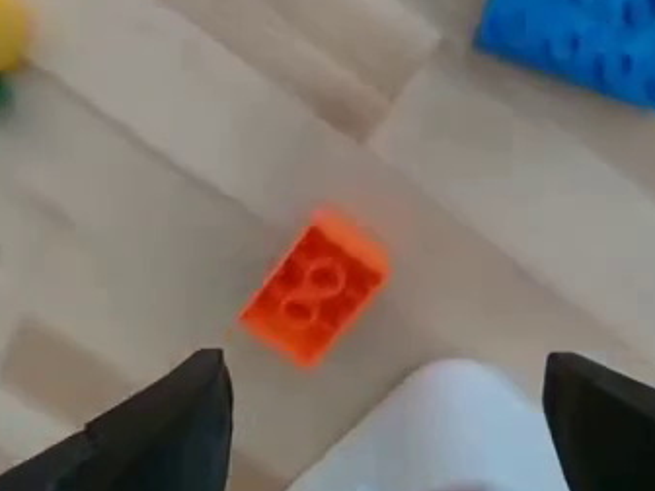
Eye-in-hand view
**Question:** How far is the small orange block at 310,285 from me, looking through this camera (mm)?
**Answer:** The camera is 216 mm from the small orange block at 310,285.

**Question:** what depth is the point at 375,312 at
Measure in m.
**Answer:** 0.240 m from the camera.

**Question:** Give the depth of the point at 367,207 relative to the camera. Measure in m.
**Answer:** Looks like 0.226 m.

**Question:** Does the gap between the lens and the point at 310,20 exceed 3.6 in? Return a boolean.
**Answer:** true

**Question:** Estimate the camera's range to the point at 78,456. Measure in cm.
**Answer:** About 6.8 cm from the camera.

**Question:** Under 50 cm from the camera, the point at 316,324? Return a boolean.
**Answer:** true

